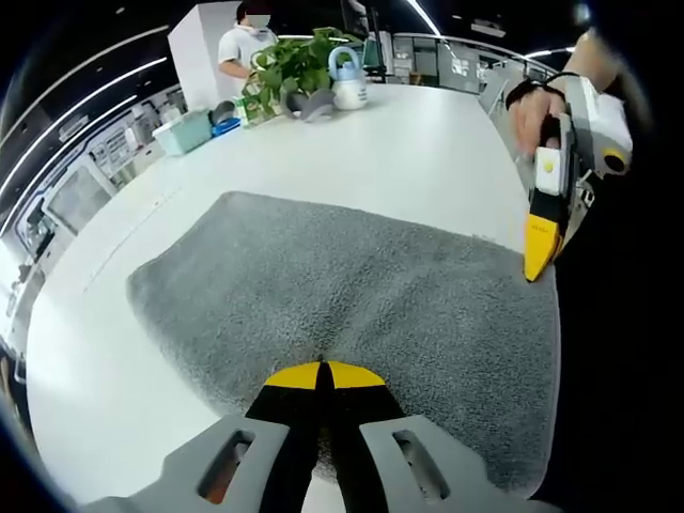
[request] For this image, determine the depth of the white table at (406, 150). (Unit: mm)
[reply] The depth is 311 mm.
[request] From the camera, how far is the teal tray at (187, 130)? (Unit: mm)
[reply] I'd say 544 mm.
[request] how far away is the teal tray at (187, 130) from the grey towel at (353, 278)
(Unit: mm)
[reply] Roughly 774 mm in a straight line.
[request] So how far away from us is the pale jug at (347, 77) in this picture? (Unit: mm)
[reply] Depth: 485 mm.
[request] What's the distance to the grey towel at (353, 278) from the camera position? (Unit: mm)
[reply] Somewhere near 147 mm.
